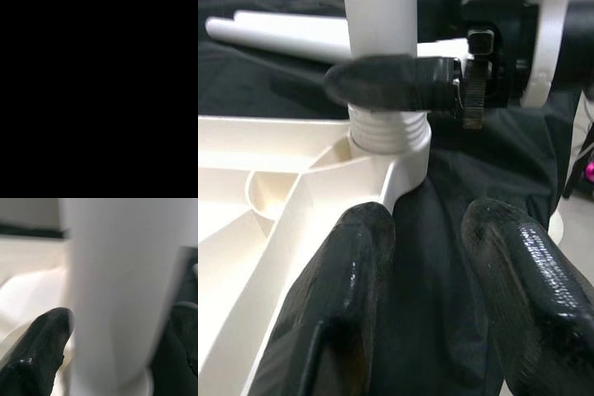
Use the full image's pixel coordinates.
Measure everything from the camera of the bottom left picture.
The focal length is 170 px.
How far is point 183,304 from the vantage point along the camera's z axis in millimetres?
83

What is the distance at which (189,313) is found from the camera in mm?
78

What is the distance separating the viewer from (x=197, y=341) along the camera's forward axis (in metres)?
0.070

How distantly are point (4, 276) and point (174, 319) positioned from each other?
273 millimetres

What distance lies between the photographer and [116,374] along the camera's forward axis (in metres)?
0.088

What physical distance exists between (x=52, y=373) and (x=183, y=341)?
63 mm

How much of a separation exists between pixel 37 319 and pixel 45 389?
30mm

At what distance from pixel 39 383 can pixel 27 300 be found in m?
0.182

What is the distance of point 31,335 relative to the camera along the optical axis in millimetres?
66

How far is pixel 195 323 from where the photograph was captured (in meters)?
0.072

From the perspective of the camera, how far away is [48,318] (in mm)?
77

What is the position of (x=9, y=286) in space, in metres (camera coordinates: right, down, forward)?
(-0.133, -0.016, 0.256)

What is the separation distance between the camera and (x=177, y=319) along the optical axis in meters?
0.083

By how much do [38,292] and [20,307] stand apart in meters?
0.039

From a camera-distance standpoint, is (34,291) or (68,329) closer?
(68,329)

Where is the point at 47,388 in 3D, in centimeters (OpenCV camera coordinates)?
(-2.0, 3.6, 6.8)

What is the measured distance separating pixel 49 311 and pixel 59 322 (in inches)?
0.40

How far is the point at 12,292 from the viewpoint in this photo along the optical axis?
24.0cm

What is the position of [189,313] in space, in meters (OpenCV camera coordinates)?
(0.043, 0.008, 0.077)
